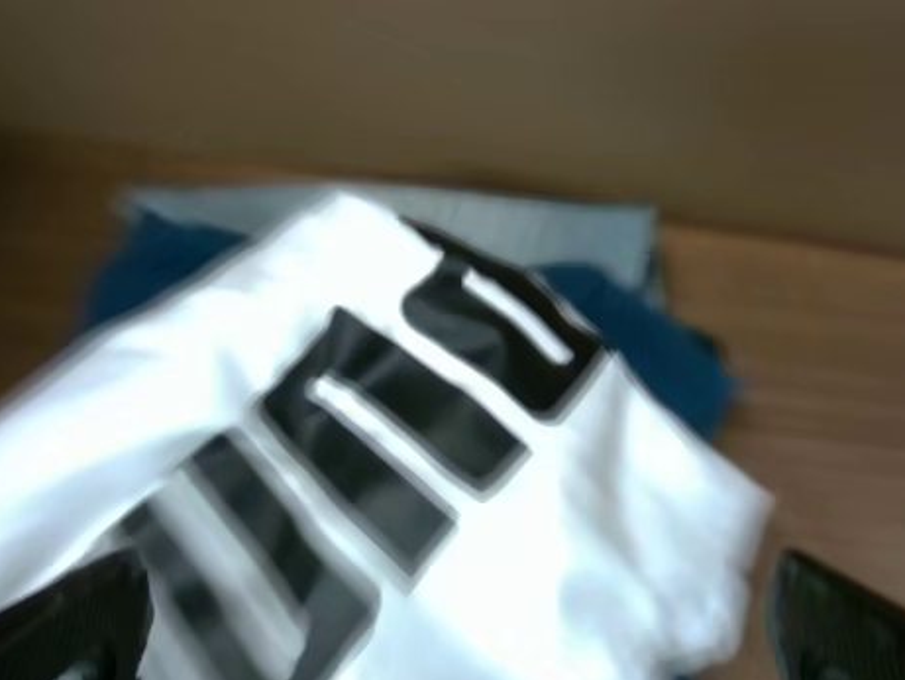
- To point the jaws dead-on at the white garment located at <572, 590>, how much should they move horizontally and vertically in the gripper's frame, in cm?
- 3.2 cm to the right; 6.9 cm down
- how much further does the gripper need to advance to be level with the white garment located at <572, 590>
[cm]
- 6.4 cm
